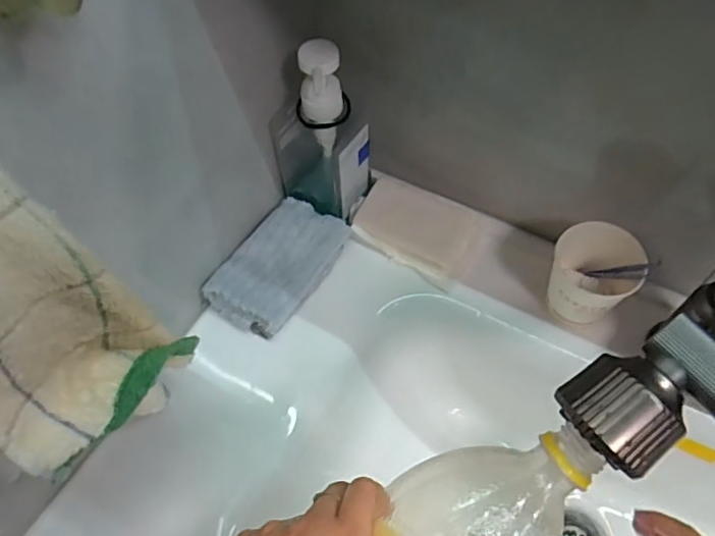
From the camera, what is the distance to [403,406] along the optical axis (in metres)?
0.600

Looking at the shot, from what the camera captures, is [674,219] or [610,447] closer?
[610,447]

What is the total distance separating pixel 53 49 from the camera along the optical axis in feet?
1.006

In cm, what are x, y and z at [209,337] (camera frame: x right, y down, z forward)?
(-13.5, 6.4, 52.9)

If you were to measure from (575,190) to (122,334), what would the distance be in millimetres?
457

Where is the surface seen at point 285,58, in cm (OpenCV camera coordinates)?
(-6.2, -18.2, 50.3)

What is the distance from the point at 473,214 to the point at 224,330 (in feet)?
0.883

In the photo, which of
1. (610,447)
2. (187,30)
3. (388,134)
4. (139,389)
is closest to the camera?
(610,447)

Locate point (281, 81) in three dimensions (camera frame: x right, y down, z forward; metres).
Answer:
(-0.067, -0.166, 0.513)

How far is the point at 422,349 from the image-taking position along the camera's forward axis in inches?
23.10

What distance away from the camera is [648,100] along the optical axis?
1.725ft

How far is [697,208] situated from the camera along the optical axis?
0.510m

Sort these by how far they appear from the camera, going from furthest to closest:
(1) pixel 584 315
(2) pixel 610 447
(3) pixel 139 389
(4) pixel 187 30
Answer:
(1) pixel 584 315, (4) pixel 187 30, (3) pixel 139 389, (2) pixel 610 447

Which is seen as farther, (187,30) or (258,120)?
(258,120)

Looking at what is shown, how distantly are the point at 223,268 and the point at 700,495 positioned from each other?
504 millimetres

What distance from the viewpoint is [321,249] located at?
558 mm

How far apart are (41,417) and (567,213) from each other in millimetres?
496

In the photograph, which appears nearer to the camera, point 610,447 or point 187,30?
point 610,447

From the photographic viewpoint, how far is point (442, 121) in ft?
2.061

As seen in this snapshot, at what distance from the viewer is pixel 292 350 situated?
1.776ft

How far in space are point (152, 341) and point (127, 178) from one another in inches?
4.71

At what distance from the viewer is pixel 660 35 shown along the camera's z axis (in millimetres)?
501

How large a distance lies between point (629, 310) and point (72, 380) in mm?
463
